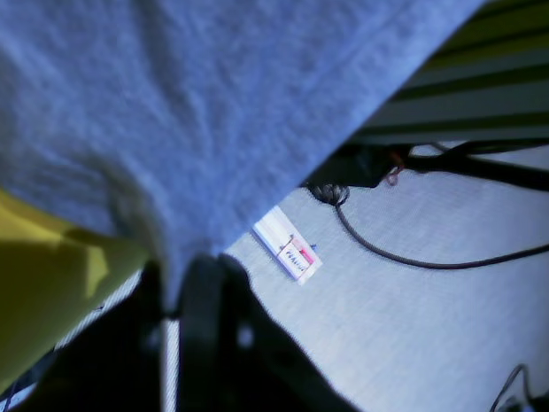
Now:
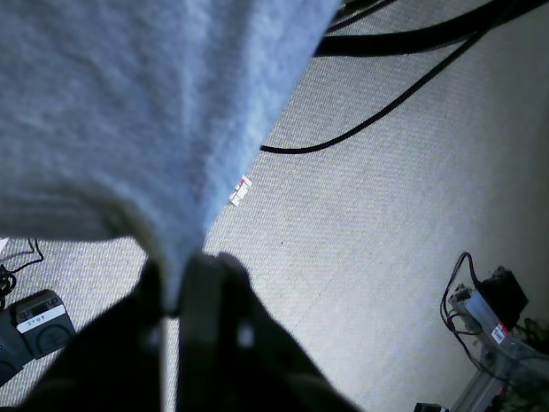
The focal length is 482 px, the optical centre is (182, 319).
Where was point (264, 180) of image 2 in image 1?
[332, 260]
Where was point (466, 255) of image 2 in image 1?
[522, 367]
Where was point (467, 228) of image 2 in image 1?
[527, 340]
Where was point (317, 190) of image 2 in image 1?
[382, 279]
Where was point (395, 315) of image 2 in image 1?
out of view
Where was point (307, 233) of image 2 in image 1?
[365, 321]
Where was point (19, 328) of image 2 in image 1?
hidden
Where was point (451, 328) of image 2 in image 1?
out of view
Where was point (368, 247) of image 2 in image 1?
[424, 344]
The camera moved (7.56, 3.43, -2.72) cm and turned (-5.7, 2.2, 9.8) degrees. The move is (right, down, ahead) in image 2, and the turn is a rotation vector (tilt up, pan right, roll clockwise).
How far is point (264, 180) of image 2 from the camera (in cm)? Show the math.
Same point in image 1: (332, 260)
Lens distortion: small
Corrected for the turn = (332, 260) rotated by (5.7, -2.2, -9.8) degrees = (298, 188)
Parallax in x = 298 − 264 = 34 px
Pixels from centre = 298 − 182 = 116 px
Depth = (focal length × move right − pixels from centre × move ahead) ÷ parallax = (482 × 7.56 − 116 × (-2.72)) ÷ 34 = (3643.92 − (-315.52)) ÷ 34 = 3959.44 ÷ 34 = 116.5 cm
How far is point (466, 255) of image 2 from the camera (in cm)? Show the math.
Same point in image 1: (522, 367)
Lens distortion: small
Corrected for the turn = (522, 367) rotated by (5.7, -2.2, -9.8) degrees = (494, 263)
Parallax in x = 494 − 466 = 28 px
Pixels from centre = 494 − 182 = 312 px
Depth = (focal length × move right − pixels from centre × move ahead) ÷ parallax = (482 × 7.56 − 312 × (-2.72)) ÷ 28 = (3643.92 − (-848.64)) ÷ 28 = 4492.56 ÷ 28 = 160.4 cm
